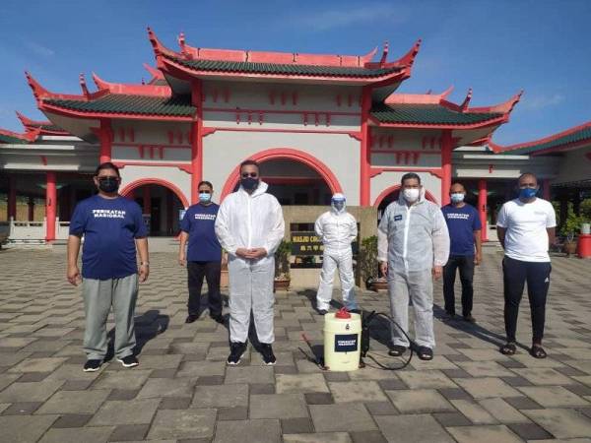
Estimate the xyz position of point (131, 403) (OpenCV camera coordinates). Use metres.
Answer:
(-1.14, 1.26, 2.64)

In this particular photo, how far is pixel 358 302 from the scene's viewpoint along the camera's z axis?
20.6ft

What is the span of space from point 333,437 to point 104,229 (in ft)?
7.78

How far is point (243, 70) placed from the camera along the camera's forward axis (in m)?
11.6

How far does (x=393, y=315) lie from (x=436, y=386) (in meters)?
0.87

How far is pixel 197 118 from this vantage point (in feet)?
40.8

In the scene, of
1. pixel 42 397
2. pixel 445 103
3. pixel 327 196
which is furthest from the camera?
pixel 327 196

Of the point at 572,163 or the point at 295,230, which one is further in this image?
the point at 572,163

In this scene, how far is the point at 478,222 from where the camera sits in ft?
17.3

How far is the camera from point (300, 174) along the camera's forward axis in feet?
48.5

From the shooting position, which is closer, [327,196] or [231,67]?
[231,67]

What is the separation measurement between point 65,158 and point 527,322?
16.4m

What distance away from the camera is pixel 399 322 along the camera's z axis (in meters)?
3.69

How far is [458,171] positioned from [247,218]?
50.8 ft

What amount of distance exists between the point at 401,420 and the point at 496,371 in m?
1.35

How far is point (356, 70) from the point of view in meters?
13.2

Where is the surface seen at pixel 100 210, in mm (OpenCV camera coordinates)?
(-1626, -95, 3189)

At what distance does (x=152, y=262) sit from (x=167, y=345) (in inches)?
319

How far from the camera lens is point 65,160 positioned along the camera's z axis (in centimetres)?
1525

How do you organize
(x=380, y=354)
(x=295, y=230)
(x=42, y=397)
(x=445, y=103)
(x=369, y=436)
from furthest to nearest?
(x=445, y=103) → (x=295, y=230) → (x=380, y=354) → (x=42, y=397) → (x=369, y=436)

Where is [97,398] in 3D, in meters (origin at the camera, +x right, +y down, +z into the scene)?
(-1.41, 1.26, 2.71)

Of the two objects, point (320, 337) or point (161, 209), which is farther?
point (161, 209)

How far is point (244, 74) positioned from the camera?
1167 cm
